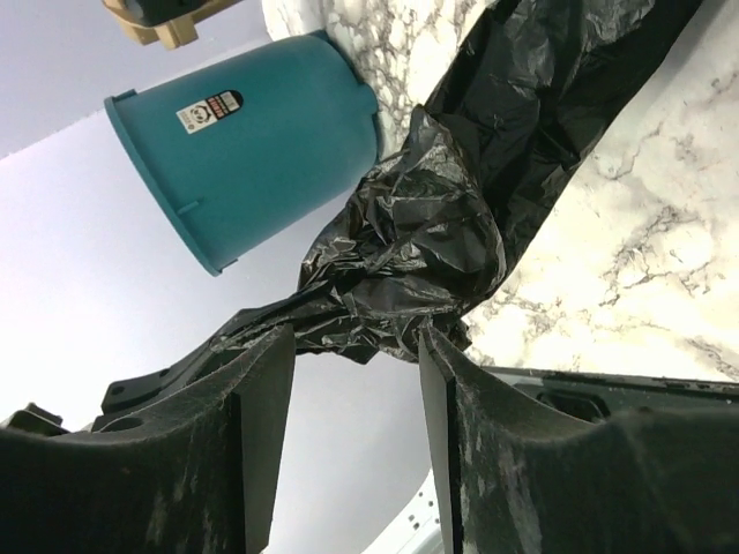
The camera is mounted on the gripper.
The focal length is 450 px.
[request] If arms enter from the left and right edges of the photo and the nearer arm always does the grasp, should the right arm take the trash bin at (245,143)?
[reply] No
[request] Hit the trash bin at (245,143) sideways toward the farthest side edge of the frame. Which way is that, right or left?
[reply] Right
